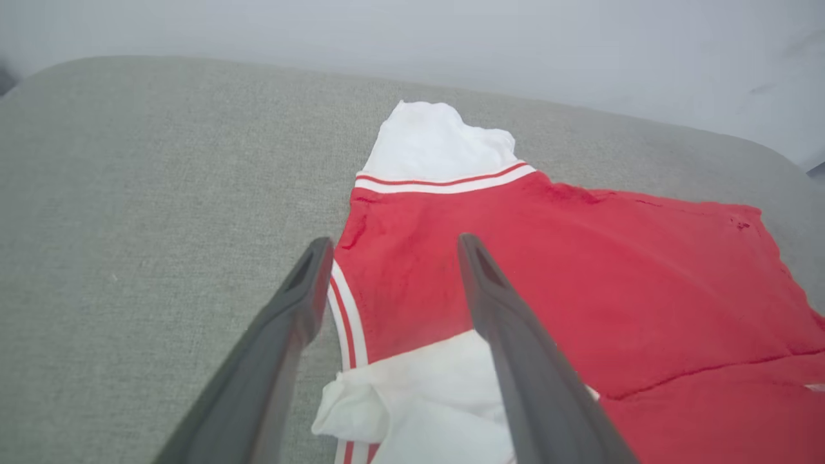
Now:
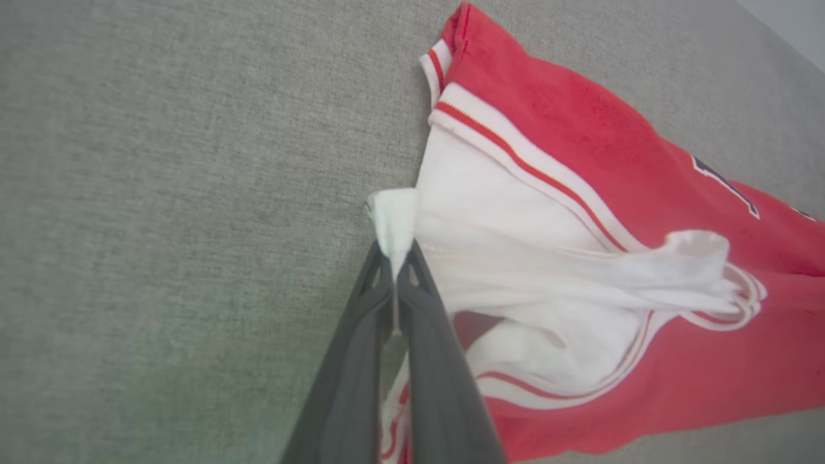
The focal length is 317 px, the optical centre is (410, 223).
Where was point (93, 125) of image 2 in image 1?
[121, 364]
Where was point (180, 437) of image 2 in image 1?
out of view
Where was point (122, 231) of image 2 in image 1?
[137, 432]
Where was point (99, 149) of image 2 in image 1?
[125, 379]
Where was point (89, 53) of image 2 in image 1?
[121, 317]
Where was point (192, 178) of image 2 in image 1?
[180, 388]
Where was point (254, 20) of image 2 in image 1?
[220, 271]
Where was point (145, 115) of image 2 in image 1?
[153, 351]
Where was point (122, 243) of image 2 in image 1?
[137, 441]
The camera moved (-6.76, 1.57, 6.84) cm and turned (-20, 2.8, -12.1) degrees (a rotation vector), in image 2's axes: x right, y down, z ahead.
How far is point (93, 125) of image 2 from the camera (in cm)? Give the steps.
In image 1: (121, 364)
Lens distortion: too large to triangulate
Depth by eye ≈ 10.1 cm
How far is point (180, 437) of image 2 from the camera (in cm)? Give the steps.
In image 1: out of view, so can't triangulate
Depth by eye ≈ 9.7 cm
